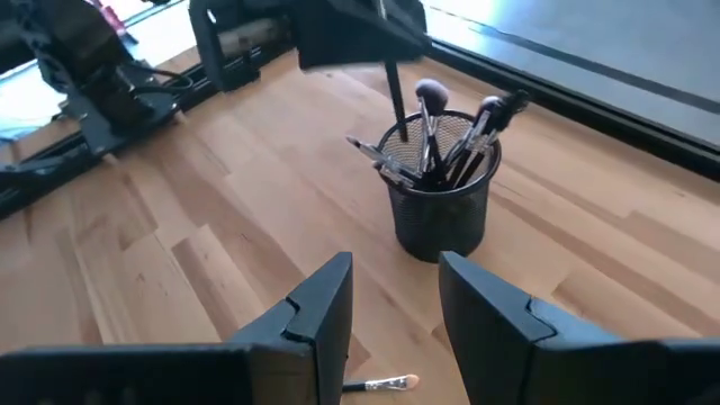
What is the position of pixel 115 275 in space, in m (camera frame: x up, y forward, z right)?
(-0.073, 0.374, -0.259)

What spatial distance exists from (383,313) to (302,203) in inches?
5.91

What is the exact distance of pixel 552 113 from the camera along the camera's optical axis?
400 millimetres

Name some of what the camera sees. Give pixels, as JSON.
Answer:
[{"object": "black mesh cup", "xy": [440, 212]}]

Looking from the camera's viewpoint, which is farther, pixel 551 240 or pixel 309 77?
pixel 309 77

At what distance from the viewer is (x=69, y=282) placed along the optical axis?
37.9 cm

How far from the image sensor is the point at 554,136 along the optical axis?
38.0 cm

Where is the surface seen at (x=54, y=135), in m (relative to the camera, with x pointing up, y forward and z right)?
(0.104, 0.553, -0.475)

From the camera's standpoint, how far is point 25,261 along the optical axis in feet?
1.345

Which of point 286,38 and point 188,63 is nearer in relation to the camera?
point 286,38

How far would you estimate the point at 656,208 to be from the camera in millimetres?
311

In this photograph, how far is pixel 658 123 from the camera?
344 mm

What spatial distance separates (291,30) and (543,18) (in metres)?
2.390

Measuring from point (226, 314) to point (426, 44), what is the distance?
273 mm

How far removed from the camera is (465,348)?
0.086m

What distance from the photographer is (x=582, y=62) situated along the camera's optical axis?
182.8 centimetres

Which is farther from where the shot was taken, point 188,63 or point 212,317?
point 188,63

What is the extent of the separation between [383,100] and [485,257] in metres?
0.249
